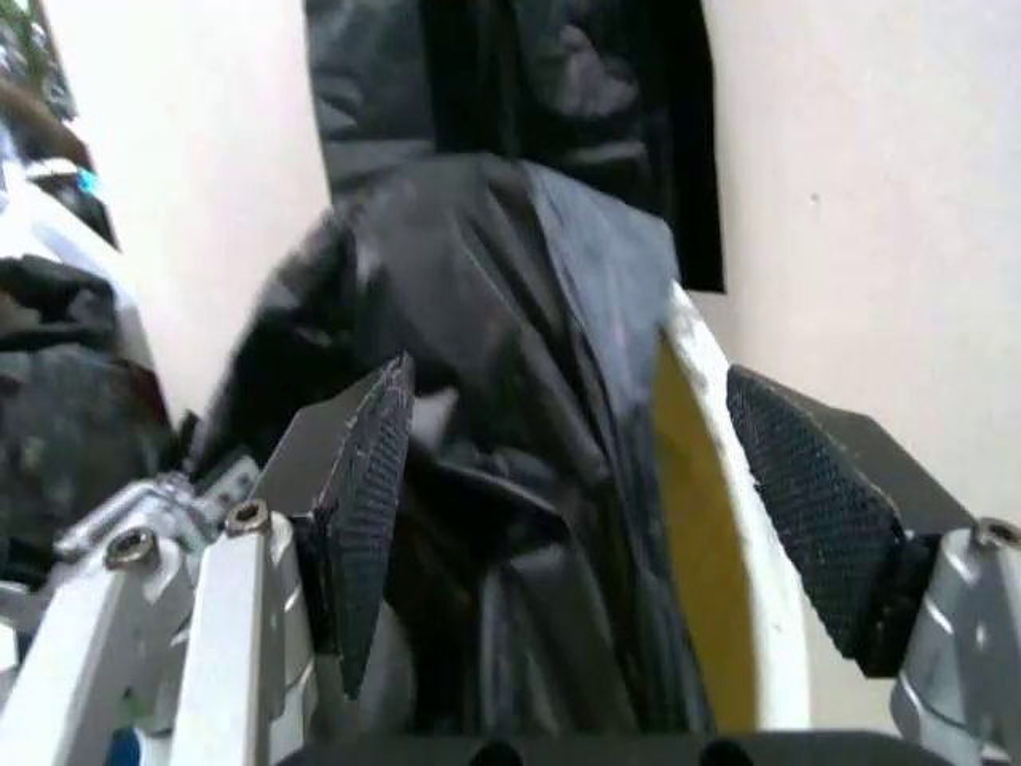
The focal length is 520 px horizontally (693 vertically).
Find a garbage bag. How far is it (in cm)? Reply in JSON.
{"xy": [594, 88], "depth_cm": 37.6}
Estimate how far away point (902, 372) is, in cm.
39.3
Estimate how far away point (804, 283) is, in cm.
40.0
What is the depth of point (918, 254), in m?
0.371
